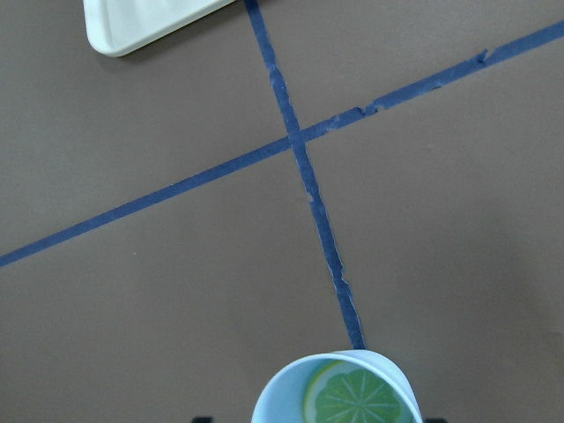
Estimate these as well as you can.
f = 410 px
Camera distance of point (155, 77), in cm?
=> Estimated at 34.5 centimetres.
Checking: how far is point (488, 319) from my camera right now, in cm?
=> 23.4 centimetres from the camera.
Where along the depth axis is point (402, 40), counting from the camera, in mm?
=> 278 millimetres or so.
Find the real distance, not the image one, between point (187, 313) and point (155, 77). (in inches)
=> Straight line: 7.8 inches.
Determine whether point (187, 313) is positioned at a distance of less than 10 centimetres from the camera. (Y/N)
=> N
